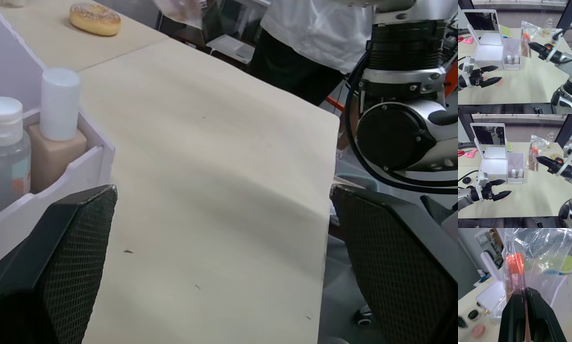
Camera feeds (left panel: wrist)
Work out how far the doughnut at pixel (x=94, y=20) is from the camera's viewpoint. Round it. 22 inches
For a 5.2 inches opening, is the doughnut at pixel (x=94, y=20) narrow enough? yes
